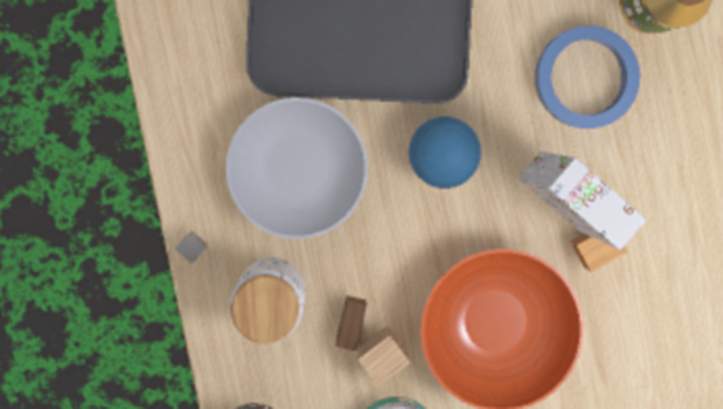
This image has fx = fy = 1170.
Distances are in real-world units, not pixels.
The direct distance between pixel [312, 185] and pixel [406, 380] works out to 22.0 centimetres.
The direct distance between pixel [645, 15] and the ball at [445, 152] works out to 23.0 centimetres.
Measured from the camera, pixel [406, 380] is 118.9 centimetres away.
